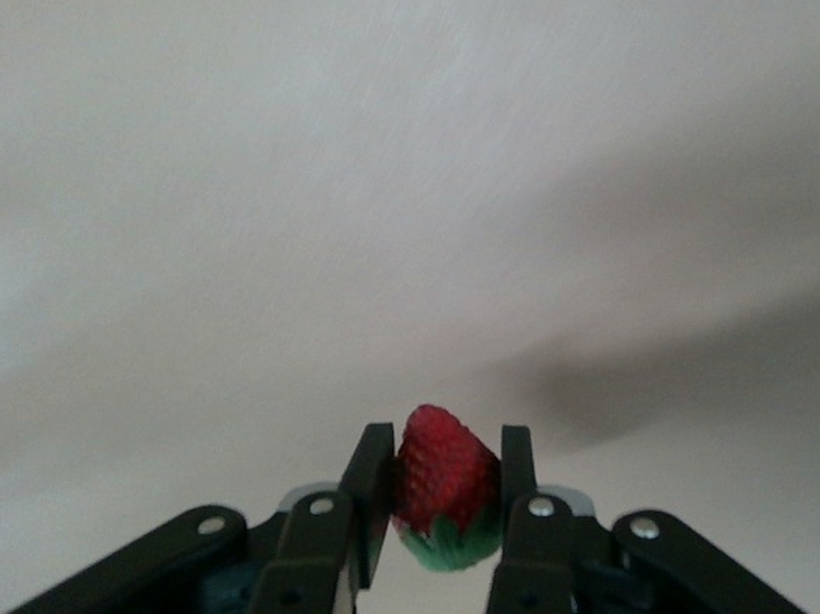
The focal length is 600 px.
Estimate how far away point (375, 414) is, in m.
0.23
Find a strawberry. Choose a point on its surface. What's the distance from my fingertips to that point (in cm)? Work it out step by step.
Where the fingertips would meet: at (449, 462), depth ≈ 16.4 cm
Strawberry: at (445, 519), depth ≈ 13.6 cm
Ahead = object depth - fingertip depth = 13.6 - 16.4 = -2.8 cm
Right of the fingertips ≈ 0.1 cm
Down from the fingertips ≈ 0.3 cm
Straight-line distance = √(ahead² + right² + down²) = √((-2.8)² + 0.1² + 0.3²) = 2.8 cm
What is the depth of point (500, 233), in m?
0.21
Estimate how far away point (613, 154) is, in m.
0.20
